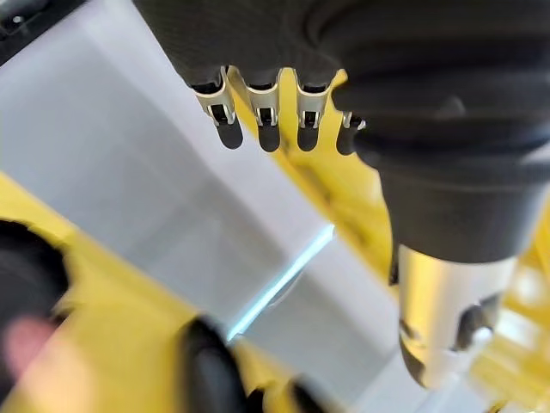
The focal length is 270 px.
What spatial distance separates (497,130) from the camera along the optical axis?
61 mm

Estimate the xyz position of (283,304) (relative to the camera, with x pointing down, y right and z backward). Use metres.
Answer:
(0.307, 0.008, -1.001)

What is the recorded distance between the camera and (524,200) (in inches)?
2.84

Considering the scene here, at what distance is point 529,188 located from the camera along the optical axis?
2.66 inches

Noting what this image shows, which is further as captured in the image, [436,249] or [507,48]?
[436,249]

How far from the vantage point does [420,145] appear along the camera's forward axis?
6.9 centimetres

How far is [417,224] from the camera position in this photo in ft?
0.289

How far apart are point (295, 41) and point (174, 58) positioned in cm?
3.7

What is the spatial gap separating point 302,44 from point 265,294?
3.142 ft

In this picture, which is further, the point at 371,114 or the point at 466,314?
the point at 466,314

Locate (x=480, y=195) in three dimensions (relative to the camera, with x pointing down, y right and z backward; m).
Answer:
(-0.007, 0.053, -0.072)

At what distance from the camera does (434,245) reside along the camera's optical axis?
9.1 cm

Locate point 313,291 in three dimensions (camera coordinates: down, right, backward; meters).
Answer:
(0.271, 0.125, -1.046)

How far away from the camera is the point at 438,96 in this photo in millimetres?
58

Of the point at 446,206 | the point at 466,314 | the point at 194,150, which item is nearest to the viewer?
the point at 446,206

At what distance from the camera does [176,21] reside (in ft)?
0.226

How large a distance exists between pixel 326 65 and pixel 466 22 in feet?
0.104

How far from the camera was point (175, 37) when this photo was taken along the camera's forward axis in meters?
0.073

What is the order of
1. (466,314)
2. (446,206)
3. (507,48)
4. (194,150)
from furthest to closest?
1. (194,150)
2. (466,314)
3. (446,206)
4. (507,48)

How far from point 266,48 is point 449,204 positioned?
0.066 metres

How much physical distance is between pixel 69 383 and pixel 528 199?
0.347 metres

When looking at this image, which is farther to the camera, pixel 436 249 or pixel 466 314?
pixel 466 314
